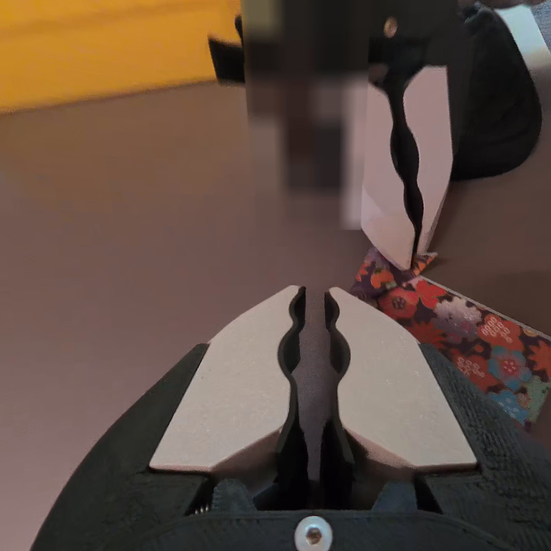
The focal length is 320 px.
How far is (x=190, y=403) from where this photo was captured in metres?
0.076

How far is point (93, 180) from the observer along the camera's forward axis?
26.4 centimetres

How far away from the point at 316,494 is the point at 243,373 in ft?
0.274

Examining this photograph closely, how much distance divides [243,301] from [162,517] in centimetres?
13.4

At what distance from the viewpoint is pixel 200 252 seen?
8.25 inches

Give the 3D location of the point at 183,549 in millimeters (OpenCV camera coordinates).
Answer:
(-14, 41, 45)

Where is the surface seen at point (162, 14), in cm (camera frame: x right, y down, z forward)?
(-7.5, -17.8, 26.5)

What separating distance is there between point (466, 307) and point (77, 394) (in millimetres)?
205

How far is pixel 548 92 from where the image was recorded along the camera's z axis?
0.227 m

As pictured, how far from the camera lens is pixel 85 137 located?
29.4 centimetres

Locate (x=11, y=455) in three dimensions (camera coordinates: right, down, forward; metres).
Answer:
(-0.126, 0.089, 0.164)

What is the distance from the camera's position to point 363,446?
0.201 feet

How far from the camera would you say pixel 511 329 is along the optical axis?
14.3 cm

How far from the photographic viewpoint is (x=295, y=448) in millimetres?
134

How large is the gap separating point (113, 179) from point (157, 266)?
92mm

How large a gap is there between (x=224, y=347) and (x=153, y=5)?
0.271 meters

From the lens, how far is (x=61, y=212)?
0.252m
